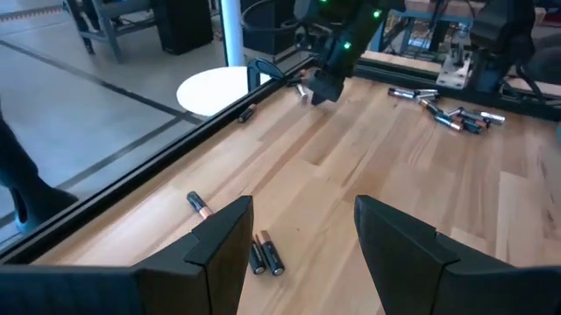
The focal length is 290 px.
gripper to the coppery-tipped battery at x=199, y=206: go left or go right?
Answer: left
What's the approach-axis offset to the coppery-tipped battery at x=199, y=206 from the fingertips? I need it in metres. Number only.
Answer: 0.202
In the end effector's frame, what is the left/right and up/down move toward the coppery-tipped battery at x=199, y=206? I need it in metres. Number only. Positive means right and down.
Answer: [-0.110, 0.112]
